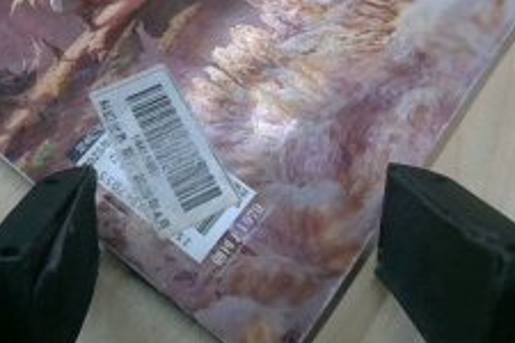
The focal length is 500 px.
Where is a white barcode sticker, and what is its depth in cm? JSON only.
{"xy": [170, 161], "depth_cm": 10.4}
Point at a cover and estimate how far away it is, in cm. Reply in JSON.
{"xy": [278, 21], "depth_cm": 12.7}
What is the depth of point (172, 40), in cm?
12.3
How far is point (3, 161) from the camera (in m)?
0.121
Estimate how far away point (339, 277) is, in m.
0.109
